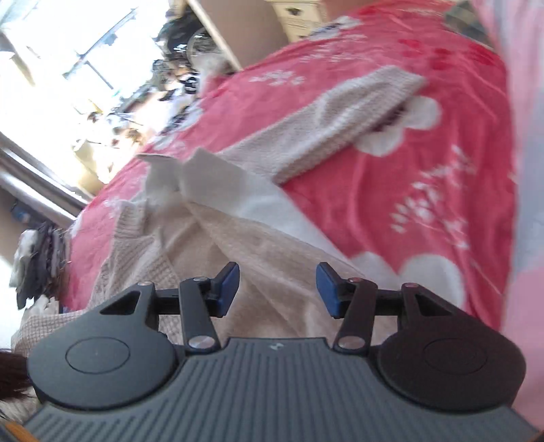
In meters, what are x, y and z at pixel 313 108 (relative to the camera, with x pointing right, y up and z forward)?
(0.078, 0.222, 0.511)

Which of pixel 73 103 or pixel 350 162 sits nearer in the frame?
pixel 350 162

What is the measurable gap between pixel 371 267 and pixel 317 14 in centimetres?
109.7

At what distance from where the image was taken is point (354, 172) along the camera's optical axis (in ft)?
1.32

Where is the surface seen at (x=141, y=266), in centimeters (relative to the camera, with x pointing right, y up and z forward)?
(-28.5, -11.4, 47.6)

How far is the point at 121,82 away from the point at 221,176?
10.725ft

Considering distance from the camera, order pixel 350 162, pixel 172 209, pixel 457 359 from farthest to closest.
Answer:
pixel 172 209 → pixel 350 162 → pixel 457 359

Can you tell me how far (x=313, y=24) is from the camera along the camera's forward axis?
0.95 m

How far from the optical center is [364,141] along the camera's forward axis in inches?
16.44

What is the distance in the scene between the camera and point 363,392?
0.04 meters

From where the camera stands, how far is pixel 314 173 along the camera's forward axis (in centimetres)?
43.5

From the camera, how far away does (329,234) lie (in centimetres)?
36.5

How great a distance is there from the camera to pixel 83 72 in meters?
2.15

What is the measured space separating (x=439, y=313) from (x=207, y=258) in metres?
0.41

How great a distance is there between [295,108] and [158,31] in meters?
1.76

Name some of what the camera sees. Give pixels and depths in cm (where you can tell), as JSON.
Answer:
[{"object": "cardigan", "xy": [237, 258]}, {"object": "sleeve", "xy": [346, 119], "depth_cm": 44.8}]

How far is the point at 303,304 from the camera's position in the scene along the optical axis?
32.4cm

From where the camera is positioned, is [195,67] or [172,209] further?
[195,67]
